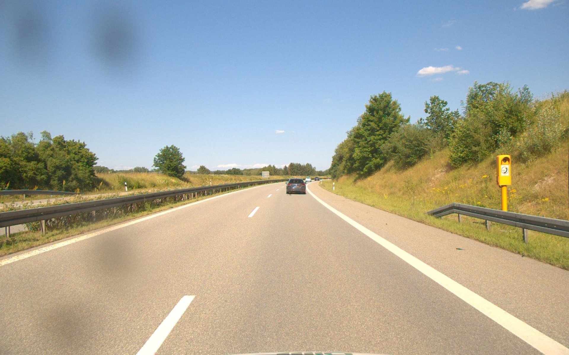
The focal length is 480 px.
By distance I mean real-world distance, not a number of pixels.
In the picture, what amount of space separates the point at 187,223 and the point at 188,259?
6712 mm

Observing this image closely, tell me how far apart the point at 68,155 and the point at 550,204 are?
50250 mm

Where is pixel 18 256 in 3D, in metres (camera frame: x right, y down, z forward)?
(-5.13, 1.48, 9.06)

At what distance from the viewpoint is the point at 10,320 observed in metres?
5.05

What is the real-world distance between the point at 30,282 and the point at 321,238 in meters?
6.82

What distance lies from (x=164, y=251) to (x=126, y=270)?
199 centimetres

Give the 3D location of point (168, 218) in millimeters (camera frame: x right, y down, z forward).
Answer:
(-4368, 1515, 17312)

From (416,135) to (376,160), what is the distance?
16390mm

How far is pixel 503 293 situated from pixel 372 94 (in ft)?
194

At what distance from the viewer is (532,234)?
38.8 ft

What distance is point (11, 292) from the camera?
6.28 meters

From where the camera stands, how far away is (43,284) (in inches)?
268

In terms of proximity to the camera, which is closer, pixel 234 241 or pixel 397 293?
pixel 397 293

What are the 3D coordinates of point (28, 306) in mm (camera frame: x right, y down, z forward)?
(-3106, 1493, 5689)

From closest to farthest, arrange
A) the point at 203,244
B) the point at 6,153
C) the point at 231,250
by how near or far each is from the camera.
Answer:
1. the point at 231,250
2. the point at 203,244
3. the point at 6,153

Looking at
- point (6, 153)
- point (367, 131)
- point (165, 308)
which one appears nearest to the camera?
point (165, 308)

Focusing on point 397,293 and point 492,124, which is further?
point 492,124

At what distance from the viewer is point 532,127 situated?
78.4 ft

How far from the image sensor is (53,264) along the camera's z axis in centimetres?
824

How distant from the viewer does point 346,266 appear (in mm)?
8245

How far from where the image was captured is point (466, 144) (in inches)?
1226

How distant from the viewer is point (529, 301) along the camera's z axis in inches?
235

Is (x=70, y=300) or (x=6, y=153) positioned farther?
(x=6, y=153)
